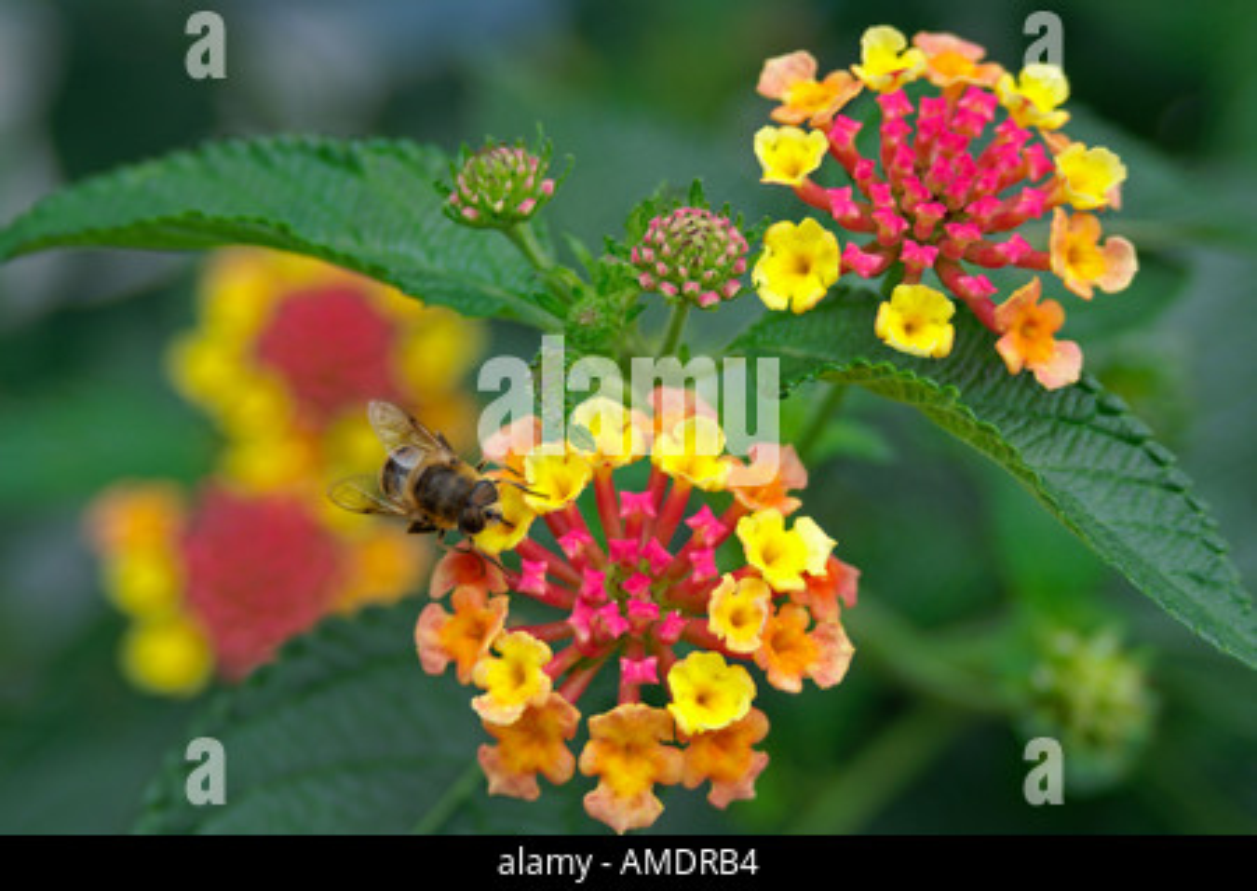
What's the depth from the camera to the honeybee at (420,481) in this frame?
Approx. 6.6 inches
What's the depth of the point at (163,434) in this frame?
Approx. 10.1 inches
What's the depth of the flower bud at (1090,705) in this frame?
Approx. 7.8 inches
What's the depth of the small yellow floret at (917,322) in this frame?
Approx. 6.1 inches
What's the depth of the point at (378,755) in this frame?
Approx. 7.1 inches
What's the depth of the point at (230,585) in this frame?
Approx. 9.2 inches
